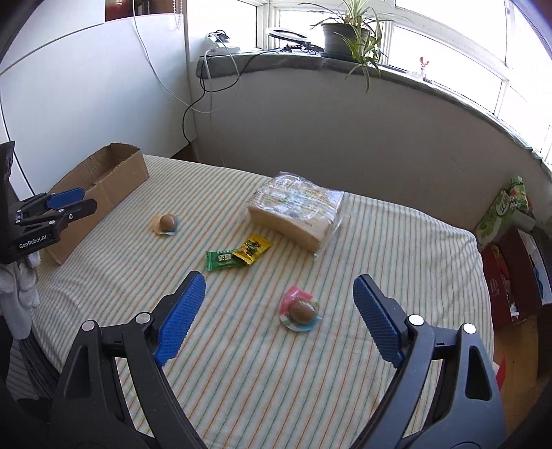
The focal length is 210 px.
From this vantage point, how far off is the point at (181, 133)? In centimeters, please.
roughly 68.0 cm
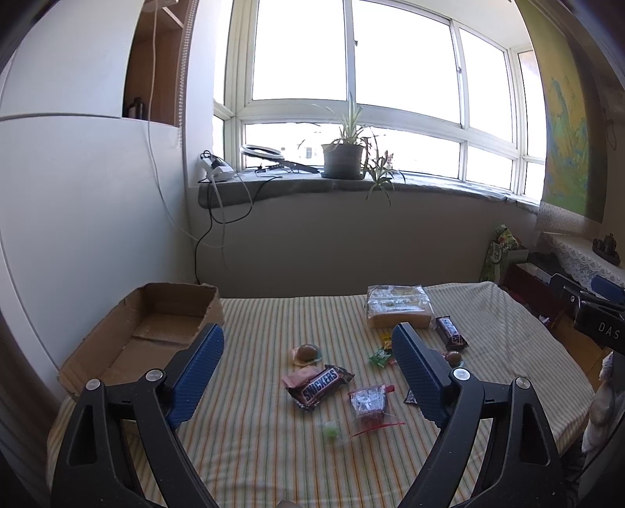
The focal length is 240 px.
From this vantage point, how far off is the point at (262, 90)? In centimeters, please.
roughly 119.2 cm
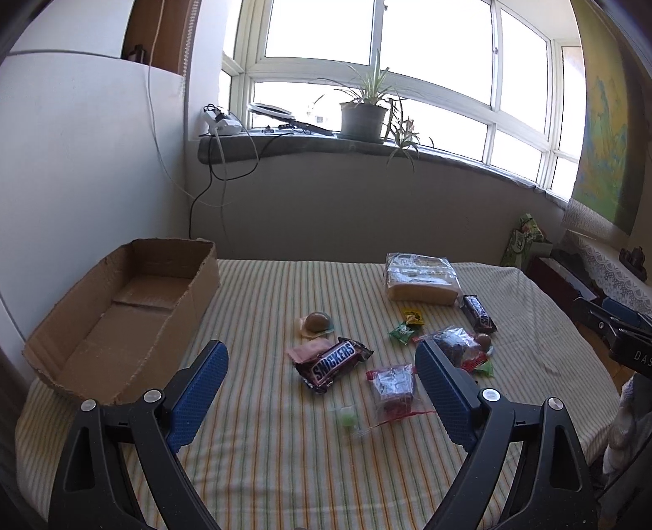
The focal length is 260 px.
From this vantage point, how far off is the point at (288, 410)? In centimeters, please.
roughly 19.3 cm
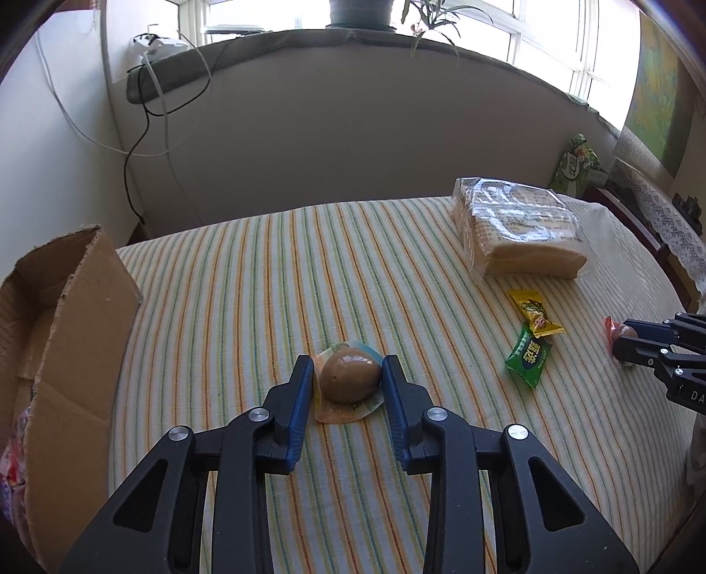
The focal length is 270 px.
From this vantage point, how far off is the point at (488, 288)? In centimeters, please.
roughly 16.7 cm
